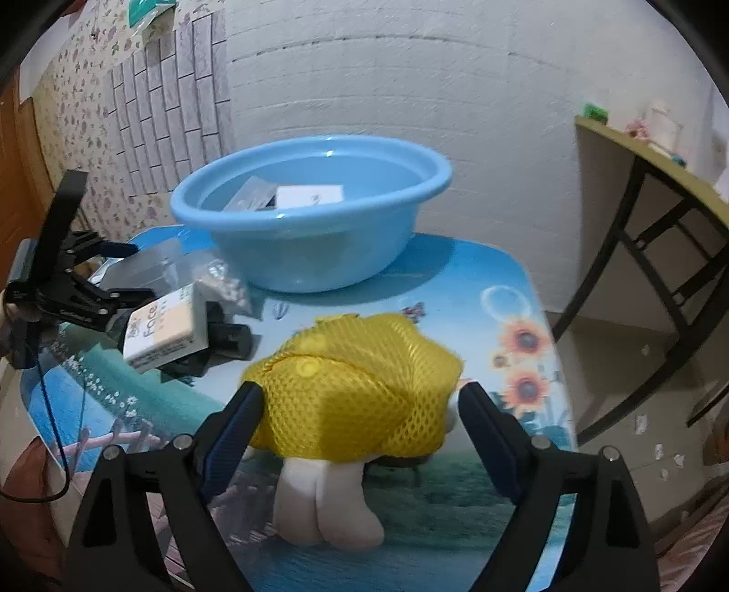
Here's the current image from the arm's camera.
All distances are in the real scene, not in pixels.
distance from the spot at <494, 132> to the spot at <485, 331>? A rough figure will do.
Approximately 58 cm.
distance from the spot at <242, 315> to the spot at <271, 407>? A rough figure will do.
Approximately 13 cm.
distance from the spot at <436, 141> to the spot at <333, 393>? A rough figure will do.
Approximately 66 cm.
